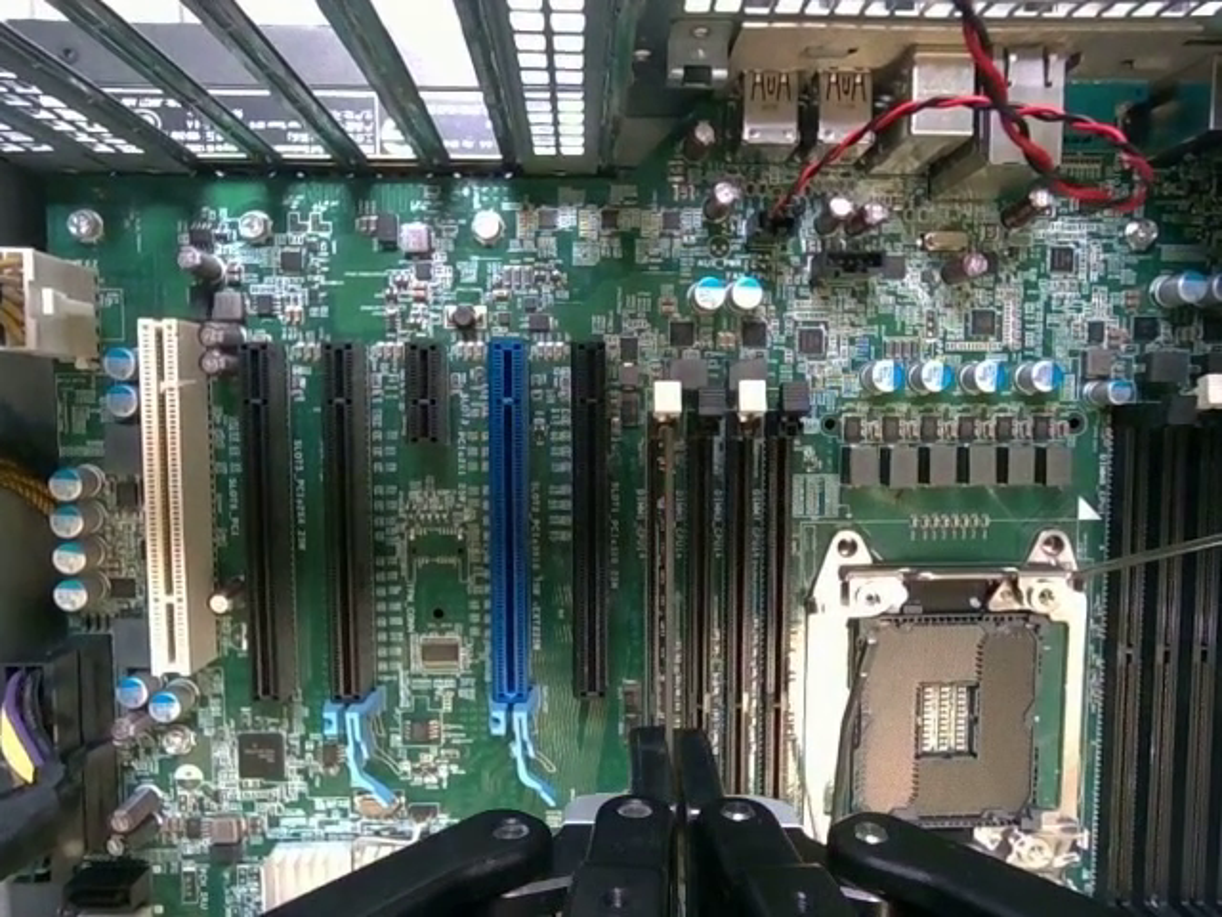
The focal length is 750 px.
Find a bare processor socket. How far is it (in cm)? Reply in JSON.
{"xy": [940, 715], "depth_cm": 20.2}
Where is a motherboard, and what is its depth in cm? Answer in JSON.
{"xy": [438, 247], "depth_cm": 19.1}
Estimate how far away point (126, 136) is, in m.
0.165
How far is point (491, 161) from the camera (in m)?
0.184
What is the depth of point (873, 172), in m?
0.191
